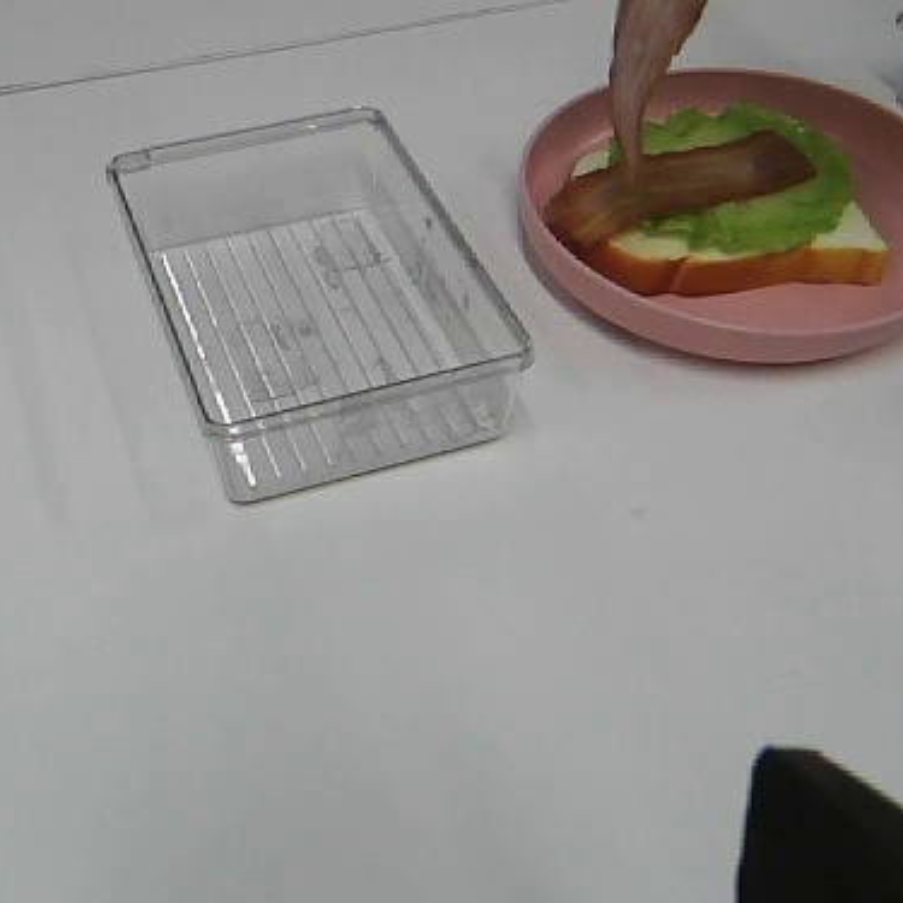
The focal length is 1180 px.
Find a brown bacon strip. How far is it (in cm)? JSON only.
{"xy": [598, 203], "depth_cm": 55.3}
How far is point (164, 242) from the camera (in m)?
0.580
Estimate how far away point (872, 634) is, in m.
0.434
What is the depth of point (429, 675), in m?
0.421
